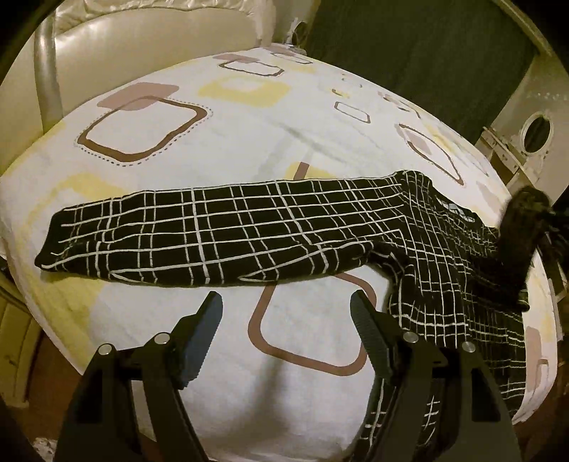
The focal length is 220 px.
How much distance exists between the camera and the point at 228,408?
0.388 feet

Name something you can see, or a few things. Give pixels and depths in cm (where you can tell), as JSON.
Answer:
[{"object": "dark curtain", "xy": [427, 53]}, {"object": "cream padded headboard", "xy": [142, 36]}, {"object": "lifted cuff", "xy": [523, 220]}, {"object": "patterned bed sheet", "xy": [213, 142], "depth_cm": 28.9}]

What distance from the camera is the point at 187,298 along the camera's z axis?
0.160 m

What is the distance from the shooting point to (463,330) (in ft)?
0.570

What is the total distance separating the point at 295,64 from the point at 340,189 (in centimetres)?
93.3

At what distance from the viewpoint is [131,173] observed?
0.220 metres

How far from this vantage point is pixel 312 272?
19.0 centimetres

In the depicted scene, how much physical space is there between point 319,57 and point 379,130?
2.361 m

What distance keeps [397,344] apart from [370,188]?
26.2 centimetres

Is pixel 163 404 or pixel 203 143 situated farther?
pixel 203 143

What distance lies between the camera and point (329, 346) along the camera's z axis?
162mm

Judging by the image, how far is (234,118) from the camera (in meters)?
0.345

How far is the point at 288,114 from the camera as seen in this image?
1.300 ft

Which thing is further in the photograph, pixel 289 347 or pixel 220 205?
pixel 220 205

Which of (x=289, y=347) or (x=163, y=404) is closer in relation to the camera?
(x=163, y=404)

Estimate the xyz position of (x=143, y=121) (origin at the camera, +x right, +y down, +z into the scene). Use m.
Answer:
(-0.260, -0.212, 0.291)

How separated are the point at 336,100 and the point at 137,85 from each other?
1.911ft

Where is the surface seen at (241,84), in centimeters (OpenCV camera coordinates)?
(-11.9, -41.2, 47.1)
